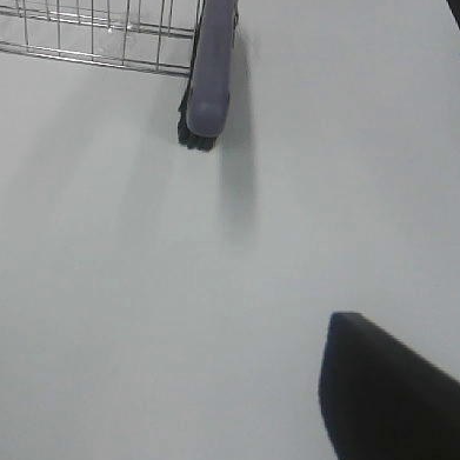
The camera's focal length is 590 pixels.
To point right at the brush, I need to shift 6 cm to the right and 2 cm up.
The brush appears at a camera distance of 46 cm.
